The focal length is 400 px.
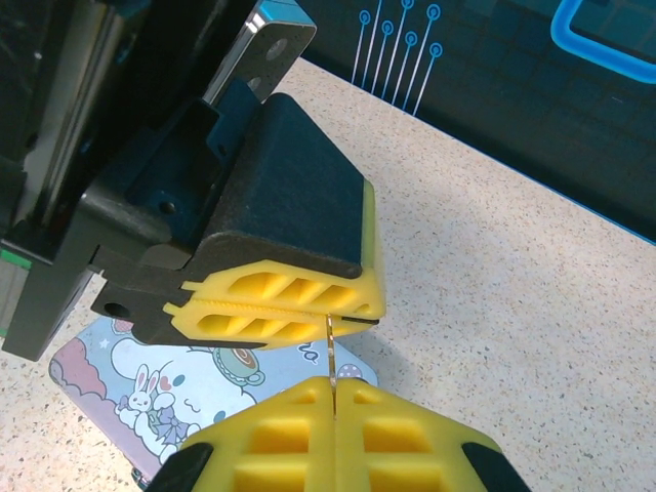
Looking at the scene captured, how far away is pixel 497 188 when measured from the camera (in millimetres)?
494

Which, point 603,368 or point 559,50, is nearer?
point 603,368

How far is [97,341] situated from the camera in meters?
0.25

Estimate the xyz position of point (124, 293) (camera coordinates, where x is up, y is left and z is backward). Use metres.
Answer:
(-0.010, 0.046, -0.089)

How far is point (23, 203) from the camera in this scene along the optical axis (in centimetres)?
7.3

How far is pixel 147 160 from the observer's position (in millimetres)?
71

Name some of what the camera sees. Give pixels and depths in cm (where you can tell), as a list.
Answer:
- key [330,349]
- tin box [154,395]: 23.9 cm

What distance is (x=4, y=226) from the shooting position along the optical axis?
0.243 ft

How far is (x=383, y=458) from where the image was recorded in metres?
0.06

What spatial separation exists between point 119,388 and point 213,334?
0.17 meters

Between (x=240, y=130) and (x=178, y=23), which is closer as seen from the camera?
(x=178, y=23)

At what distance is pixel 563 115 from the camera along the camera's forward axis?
0.47 m

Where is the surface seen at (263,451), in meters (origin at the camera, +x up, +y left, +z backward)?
(-0.037, 0.012, -0.072)

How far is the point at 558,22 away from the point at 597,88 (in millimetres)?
83

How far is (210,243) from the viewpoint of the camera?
72mm

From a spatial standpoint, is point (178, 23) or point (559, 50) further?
point (559, 50)

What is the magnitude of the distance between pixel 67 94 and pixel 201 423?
0.22 m

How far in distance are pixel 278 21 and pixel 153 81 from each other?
0.257 feet
